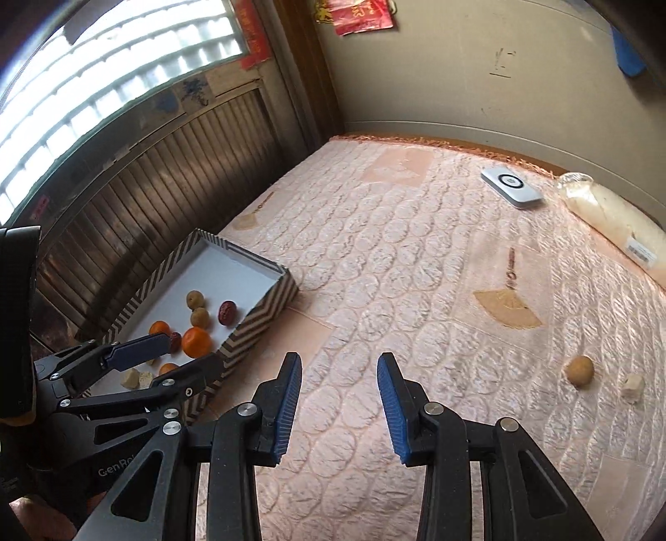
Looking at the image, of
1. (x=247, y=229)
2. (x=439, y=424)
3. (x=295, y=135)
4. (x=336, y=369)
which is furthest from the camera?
(x=295, y=135)

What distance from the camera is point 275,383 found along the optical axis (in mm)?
94

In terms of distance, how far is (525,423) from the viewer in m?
0.14

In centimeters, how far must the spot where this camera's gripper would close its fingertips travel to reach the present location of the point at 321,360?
9.3

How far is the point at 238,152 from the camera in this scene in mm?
487

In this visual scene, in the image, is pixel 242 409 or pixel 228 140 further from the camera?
pixel 228 140

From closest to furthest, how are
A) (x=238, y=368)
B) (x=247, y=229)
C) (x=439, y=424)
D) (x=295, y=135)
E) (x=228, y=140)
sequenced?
(x=439, y=424) → (x=238, y=368) → (x=247, y=229) → (x=228, y=140) → (x=295, y=135)

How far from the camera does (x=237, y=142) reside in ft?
1.55

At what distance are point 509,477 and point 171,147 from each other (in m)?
0.58

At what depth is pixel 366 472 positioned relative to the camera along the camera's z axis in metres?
0.16

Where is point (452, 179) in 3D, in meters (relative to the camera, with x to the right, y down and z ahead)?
(0.180, -0.178, 0.336)

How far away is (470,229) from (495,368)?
0.563 feet

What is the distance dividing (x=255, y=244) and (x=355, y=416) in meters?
0.27

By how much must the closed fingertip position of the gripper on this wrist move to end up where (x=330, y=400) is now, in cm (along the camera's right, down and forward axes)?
(-0.5, 4.9, 6.8)

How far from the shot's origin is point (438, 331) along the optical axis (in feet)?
0.69

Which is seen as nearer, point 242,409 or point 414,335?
point 242,409

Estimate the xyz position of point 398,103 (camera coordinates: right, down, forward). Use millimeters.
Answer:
(172, -517, 533)

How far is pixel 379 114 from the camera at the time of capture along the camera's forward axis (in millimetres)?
587

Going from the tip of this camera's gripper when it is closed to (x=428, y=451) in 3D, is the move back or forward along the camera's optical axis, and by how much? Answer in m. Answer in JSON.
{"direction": "back", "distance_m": 0.067}

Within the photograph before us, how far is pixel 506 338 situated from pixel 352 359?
140 mm

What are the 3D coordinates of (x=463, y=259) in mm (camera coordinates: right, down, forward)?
(137, -38, 247)

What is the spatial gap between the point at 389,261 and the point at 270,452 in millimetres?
233

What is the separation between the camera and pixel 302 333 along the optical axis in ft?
0.79

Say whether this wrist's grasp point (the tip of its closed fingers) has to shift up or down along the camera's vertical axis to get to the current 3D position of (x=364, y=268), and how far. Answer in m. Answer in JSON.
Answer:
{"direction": "up", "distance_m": 0.065}

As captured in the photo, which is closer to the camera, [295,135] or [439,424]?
[439,424]

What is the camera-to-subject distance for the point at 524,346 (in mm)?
177

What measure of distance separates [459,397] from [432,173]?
13.13 inches
